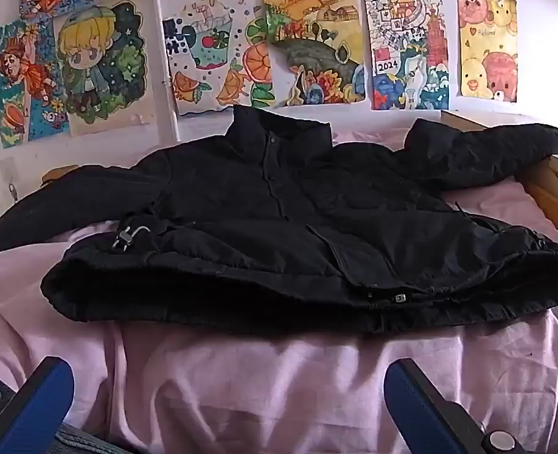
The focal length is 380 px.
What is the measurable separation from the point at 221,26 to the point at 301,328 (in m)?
0.850

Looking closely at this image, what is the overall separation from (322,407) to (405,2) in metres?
1.047

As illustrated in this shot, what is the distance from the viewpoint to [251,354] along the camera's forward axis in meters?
0.228

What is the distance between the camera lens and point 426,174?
0.645m

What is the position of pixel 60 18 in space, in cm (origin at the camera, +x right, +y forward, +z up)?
(-54.9, 76.0, 56.7)

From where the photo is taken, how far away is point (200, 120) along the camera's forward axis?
93.9 cm

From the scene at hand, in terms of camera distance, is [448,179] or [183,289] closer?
[183,289]

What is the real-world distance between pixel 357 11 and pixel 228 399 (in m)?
0.986

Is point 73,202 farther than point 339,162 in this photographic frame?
No

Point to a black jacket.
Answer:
(296, 226)

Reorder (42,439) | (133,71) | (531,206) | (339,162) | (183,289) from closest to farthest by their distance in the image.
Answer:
(42,439) < (183,289) < (531,206) < (339,162) < (133,71)

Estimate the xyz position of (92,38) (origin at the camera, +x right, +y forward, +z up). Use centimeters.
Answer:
(-46.3, 80.5, 50.1)

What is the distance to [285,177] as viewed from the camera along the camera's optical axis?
0.686 m

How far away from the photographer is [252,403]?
205 millimetres

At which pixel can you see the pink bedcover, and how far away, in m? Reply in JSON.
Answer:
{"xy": [296, 409], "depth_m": 0.204}

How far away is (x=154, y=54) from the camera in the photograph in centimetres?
85.3

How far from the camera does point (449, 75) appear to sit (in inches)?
38.45

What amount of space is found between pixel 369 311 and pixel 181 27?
2.868 feet

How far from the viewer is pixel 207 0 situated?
81.8 centimetres
